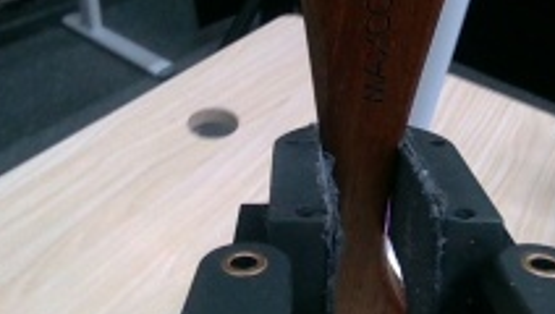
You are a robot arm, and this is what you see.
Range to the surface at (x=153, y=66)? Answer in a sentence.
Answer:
The surface at (x=153, y=66) lies at roughly 1821 mm from the camera.
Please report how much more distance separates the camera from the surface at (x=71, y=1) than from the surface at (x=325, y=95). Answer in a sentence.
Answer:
With the surface at (x=325, y=95) set to zero depth, the surface at (x=71, y=1) sits at 2121 mm.
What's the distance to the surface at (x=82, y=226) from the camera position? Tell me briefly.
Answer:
The surface at (x=82, y=226) is at a depth of 450 mm.
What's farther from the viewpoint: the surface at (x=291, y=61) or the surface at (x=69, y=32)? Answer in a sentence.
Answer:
For the surface at (x=291, y=61) versus the surface at (x=69, y=32), the deeper object is the surface at (x=69, y=32).
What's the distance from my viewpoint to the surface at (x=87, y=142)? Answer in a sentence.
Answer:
Relative to the camera, the surface at (x=87, y=142) sits at a depth of 529 mm.
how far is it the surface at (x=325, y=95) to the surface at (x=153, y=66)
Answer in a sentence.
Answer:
Between the surface at (x=325, y=95) and the surface at (x=153, y=66), the distance is 1800 mm.
